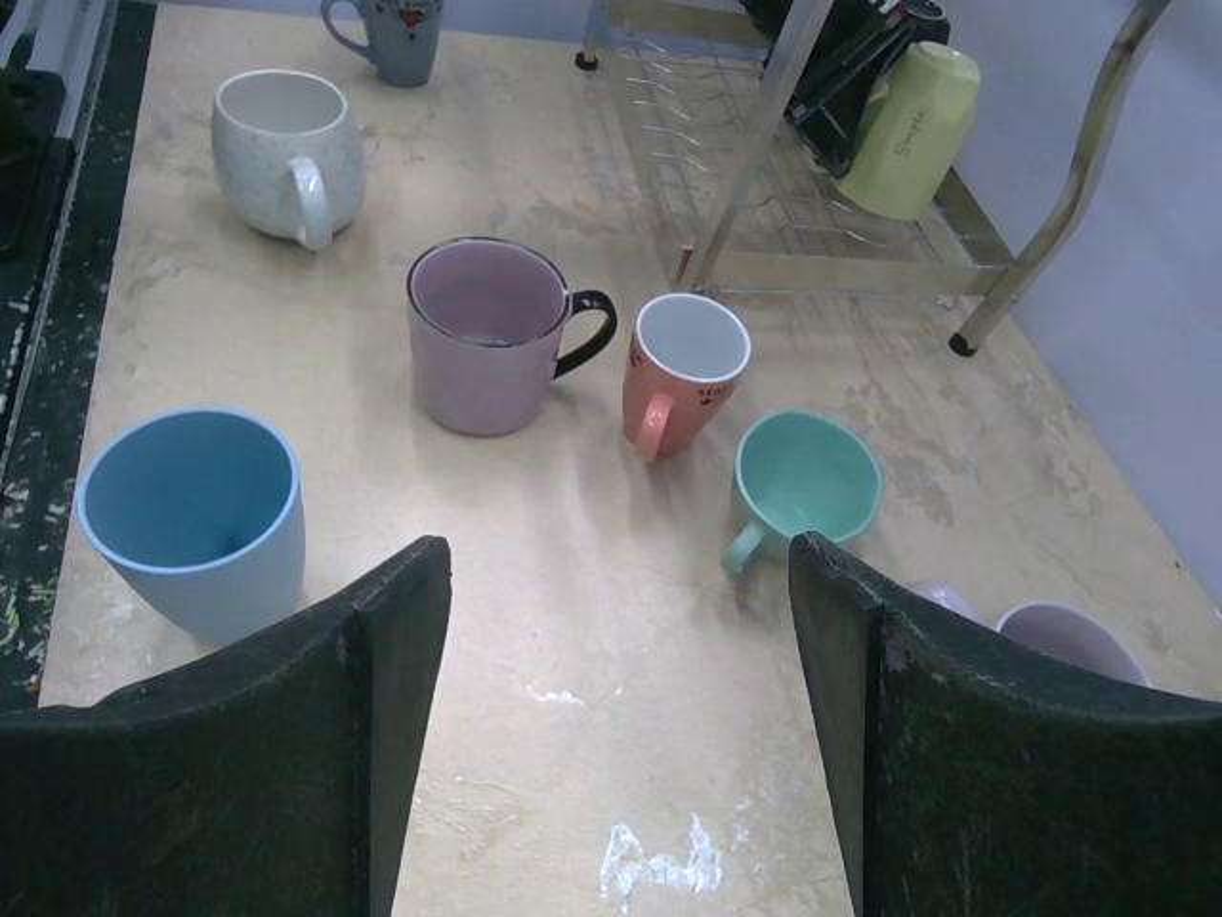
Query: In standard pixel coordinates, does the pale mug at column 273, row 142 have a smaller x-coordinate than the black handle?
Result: yes
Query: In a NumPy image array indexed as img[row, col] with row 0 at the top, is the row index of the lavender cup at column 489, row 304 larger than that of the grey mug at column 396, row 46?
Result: yes
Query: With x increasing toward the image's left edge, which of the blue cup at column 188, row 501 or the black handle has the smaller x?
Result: the black handle
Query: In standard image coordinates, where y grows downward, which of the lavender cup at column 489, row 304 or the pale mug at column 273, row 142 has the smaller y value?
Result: the pale mug
